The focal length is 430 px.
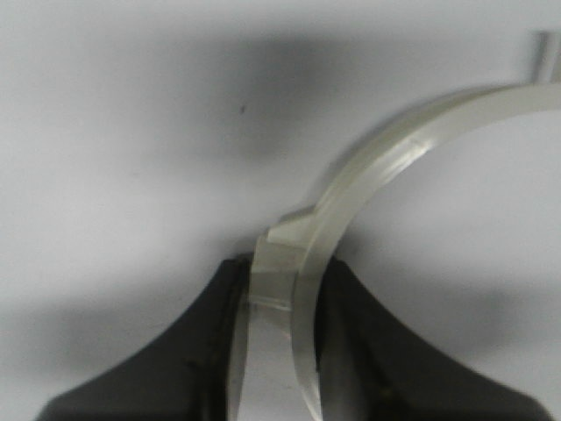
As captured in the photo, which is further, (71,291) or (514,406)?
(71,291)

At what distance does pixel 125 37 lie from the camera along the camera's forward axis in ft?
0.36

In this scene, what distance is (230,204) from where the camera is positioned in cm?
11.9

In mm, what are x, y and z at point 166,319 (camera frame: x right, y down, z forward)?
(-33, 36, 122)

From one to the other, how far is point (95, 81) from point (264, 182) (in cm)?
5.0

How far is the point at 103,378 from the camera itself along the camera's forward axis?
0.217 feet

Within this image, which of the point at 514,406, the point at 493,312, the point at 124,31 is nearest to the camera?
the point at 514,406

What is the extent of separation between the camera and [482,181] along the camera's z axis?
0.12 m

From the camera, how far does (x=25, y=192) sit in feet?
0.37

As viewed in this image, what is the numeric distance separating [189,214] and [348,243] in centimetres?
4.6

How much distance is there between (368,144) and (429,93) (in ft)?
0.07

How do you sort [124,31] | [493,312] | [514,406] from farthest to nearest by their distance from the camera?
[493,312]
[124,31]
[514,406]

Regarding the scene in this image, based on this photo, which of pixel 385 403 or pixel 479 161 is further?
pixel 479 161

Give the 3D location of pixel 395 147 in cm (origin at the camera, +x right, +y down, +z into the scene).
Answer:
(2.9, -1.1, 10.9)

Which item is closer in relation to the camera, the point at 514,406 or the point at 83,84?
the point at 514,406

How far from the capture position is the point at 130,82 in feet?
0.36

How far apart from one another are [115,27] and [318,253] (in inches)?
3.02

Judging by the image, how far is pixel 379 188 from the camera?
0.11m

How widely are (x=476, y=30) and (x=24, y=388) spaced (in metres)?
0.16

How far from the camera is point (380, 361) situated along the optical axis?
0.07 m

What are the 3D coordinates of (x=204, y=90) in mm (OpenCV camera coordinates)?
(-20, -26, 113)

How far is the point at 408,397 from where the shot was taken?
0.197 ft

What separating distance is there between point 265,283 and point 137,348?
4.2 cm
